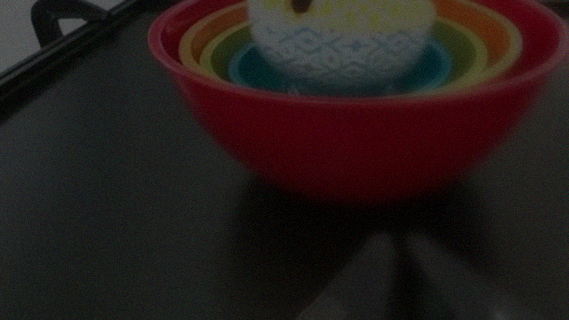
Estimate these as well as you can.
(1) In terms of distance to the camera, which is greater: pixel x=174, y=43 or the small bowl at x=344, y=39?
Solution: pixel x=174, y=43
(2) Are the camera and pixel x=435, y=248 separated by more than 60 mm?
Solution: yes
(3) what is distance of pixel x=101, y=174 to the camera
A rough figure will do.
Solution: 349 mm
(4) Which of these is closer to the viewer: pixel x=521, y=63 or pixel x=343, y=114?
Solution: pixel x=343, y=114
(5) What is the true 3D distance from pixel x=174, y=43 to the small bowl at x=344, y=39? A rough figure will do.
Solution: 113 mm
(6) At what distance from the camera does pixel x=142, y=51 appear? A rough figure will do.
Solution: 547 mm
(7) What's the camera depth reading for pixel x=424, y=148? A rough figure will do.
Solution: 211 mm
